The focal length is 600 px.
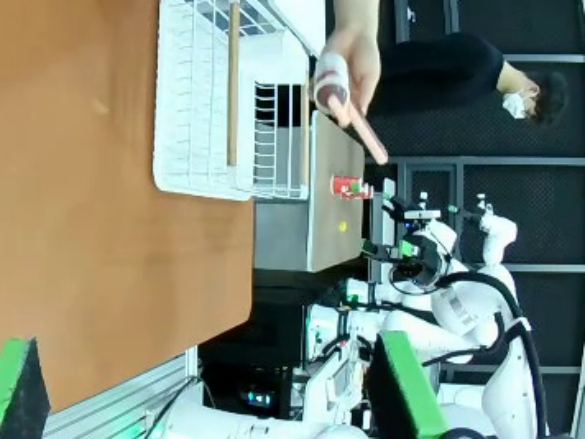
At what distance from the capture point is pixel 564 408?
153.03 inches

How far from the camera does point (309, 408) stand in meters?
2.098

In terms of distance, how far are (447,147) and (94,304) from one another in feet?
11.937

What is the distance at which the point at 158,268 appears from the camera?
87.2 centimetres

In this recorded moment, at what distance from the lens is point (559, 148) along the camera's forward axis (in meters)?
3.812

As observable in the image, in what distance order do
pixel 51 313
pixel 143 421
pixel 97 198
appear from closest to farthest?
pixel 51 313
pixel 97 198
pixel 143 421

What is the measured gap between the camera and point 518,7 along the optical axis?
3.870m

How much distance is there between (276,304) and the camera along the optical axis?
213.6cm

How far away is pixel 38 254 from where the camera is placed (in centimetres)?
59.5

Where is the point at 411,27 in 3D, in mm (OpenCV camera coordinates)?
(890, -1365, 4106)

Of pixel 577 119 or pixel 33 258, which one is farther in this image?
pixel 577 119

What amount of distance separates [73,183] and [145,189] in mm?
176

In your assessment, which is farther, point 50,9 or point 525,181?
point 525,181

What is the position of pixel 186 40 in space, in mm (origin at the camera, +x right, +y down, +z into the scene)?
(-165, -286, 911)

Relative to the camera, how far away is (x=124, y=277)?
77.4 centimetres

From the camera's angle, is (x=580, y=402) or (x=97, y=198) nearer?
(x=97, y=198)

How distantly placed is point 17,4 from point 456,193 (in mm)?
3794

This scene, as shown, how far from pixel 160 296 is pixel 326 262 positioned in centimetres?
159.1

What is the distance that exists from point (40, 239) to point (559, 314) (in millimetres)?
3983

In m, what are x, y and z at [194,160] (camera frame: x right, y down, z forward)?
(-0.160, -0.097, 0.971)

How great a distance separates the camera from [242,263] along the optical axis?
1.222 meters

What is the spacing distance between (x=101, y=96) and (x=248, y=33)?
48.3 centimetres

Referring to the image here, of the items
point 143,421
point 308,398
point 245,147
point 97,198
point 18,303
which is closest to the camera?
point 18,303
